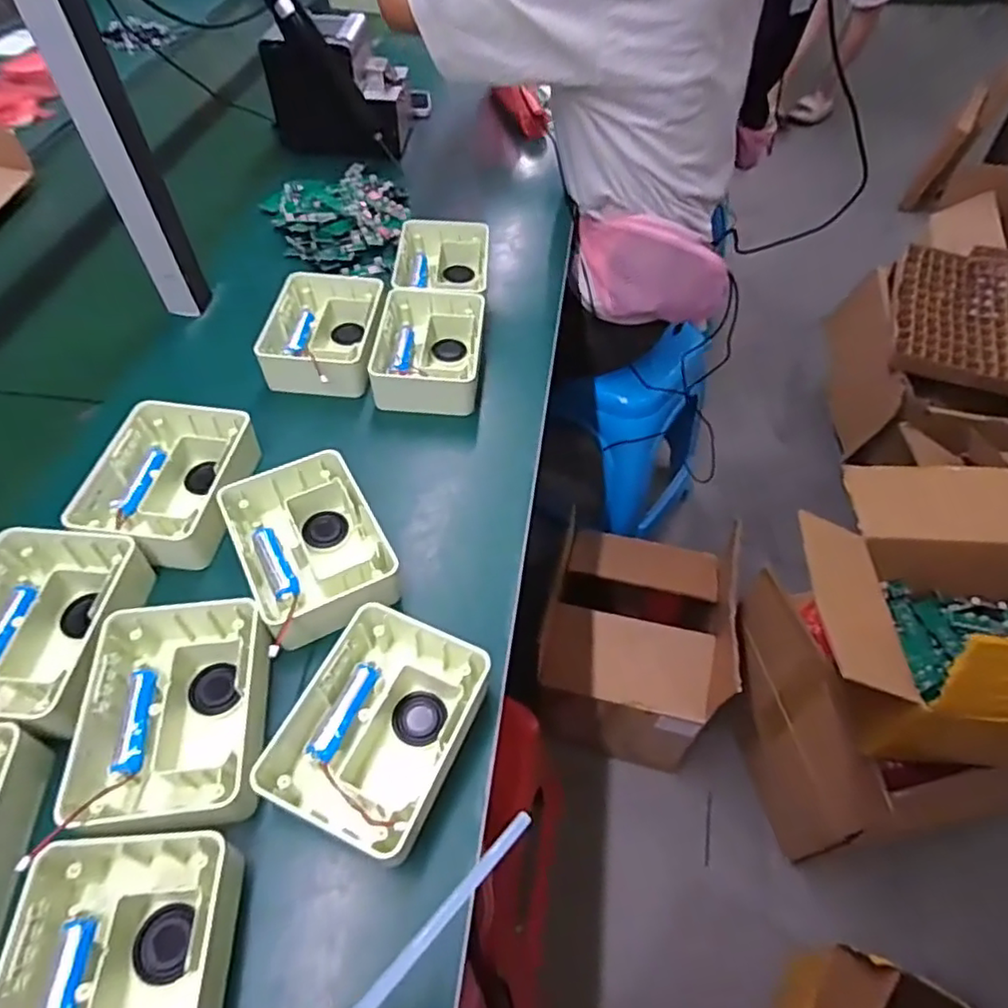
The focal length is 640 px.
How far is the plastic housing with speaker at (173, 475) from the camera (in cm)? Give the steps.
Opposite edges: (233, 409), (157, 566)
Actual size ≈ 15.2 cm
Size in pixels = √((233 - 157)² + (566 - 409)²) = 174 px
Depth = focal length × actual size / size in pixels = 640 × 15.2 / 174 = 55.9 cm
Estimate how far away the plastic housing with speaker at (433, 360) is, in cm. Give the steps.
Opposite edges: (428, 289), (428, 415)
Actual size ≈ 13.4 cm
Size in pixels = 415 - 289 = 126 px
Depth = focal length × actual size / size in pixels = 640 × 13.4 / 126 = 68.1 cm
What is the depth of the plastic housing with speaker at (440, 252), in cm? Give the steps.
Opposite edges: (395, 257), (488, 256)
Actual size ≈ 11.2 cm
Size in pixels = √((488 - 395)² + (257 - 256)²) = 93 px
Depth = focal length × actual size / size in pixels = 640 × 11.2 / 93 = 77.1 cm
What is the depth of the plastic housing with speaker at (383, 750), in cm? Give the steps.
Opposite edges: (425, 623), (320, 829)
Actual size ≈ 15.9 cm
Size in pixels = √((425 - 320)² + (829 - 623)²) = 231 px
Depth = focal length × actual size / size in pixels = 640 × 15.9 / 231 = 44.1 cm
